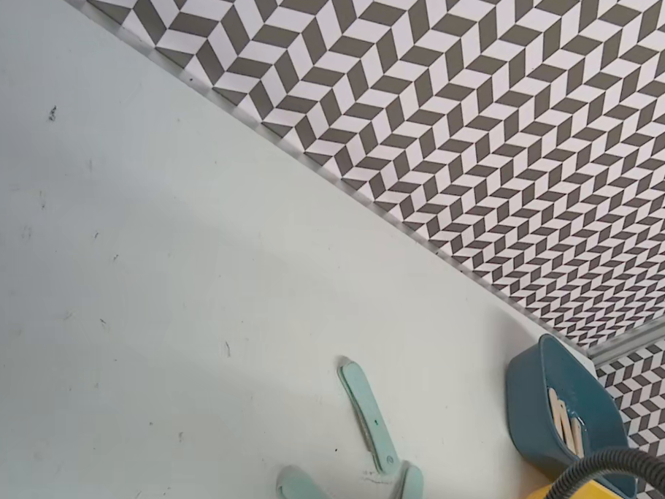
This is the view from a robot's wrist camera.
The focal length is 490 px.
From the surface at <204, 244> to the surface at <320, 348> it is 5 in.
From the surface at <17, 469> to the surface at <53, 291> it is 4 in.
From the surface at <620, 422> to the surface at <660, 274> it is 10 in.
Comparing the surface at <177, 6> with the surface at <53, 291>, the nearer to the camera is the surface at <53, 291>.
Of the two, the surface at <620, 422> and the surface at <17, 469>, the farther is the surface at <620, 422>.
